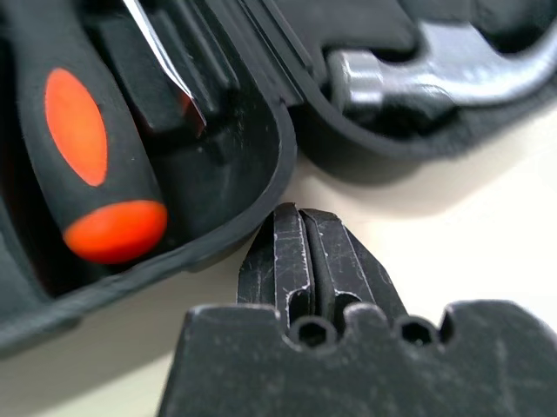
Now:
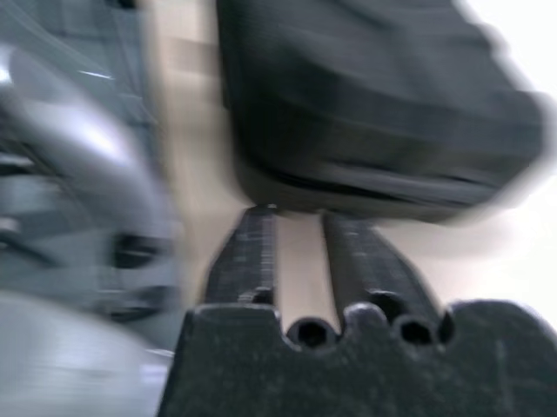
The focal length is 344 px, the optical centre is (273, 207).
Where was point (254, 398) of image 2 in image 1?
on the gripper
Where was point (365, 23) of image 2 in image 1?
out of view
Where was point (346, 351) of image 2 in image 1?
on the gripper
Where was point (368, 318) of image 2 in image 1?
on the gripper
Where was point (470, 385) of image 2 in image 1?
on the gripper
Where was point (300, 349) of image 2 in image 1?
on the gripper
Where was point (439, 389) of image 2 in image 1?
on the gripper
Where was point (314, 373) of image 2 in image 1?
on the gripper
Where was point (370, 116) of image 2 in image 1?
out of view
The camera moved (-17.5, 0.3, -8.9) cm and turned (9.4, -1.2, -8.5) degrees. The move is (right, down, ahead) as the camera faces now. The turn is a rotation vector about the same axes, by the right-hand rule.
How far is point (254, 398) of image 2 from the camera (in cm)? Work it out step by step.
Same point in image 1: it moves with the camera, so can't triangulate
Depth: about 4.9 cm
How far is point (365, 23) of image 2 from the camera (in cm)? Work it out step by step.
Same point in image 1: out of view, so can't triangulate
Depth: about 13.2 cm
